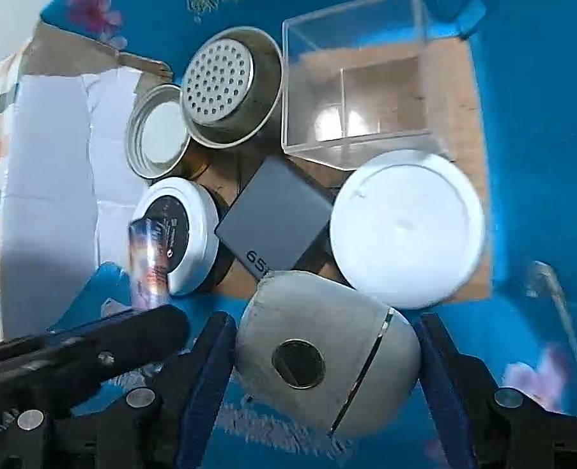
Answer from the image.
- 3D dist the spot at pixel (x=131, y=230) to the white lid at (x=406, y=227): 4.3 inches.
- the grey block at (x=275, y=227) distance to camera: 7.7 inches.
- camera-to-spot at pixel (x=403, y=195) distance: 6.1 inches.
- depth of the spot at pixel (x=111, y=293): 10.5 inches.
